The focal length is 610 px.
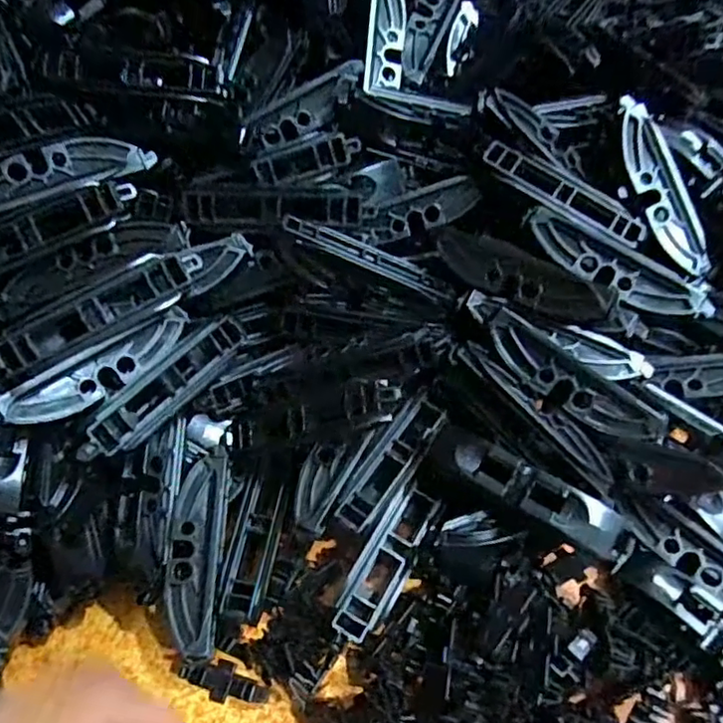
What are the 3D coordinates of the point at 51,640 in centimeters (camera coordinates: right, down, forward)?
(-12.6, 11.4, 23.7)

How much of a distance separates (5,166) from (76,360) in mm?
83

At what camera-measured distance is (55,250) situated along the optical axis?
0.25 meters

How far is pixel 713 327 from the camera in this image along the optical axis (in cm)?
25.5

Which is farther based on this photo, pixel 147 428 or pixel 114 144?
pixel 114 144

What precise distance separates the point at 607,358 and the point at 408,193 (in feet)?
0.37

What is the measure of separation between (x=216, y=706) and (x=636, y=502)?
0.18 metres

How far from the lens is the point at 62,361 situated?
22.3cm

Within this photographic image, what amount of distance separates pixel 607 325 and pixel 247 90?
0.20 metres

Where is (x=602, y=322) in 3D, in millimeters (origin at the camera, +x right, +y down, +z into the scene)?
(97, -15, 248)

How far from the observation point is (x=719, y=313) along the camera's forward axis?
0.26m

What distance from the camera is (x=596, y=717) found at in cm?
19.9

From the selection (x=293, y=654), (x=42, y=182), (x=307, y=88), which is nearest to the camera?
(x=293, y=654)

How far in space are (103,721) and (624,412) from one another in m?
0.20

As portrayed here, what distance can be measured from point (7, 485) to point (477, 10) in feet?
1.01

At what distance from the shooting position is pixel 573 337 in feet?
0.82

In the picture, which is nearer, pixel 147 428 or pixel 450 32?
pixel 147 428

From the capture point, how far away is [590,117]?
0.29 m

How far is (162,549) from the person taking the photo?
0.23 metres

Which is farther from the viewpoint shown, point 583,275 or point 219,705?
point 583,275

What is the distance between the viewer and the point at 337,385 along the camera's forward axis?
0.25 meters

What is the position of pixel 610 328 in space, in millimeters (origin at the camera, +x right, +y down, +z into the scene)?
(100, -13, 248)

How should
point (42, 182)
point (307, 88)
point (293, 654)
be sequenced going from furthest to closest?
point (307, 88) > point (42, 182) > point (293, 654)
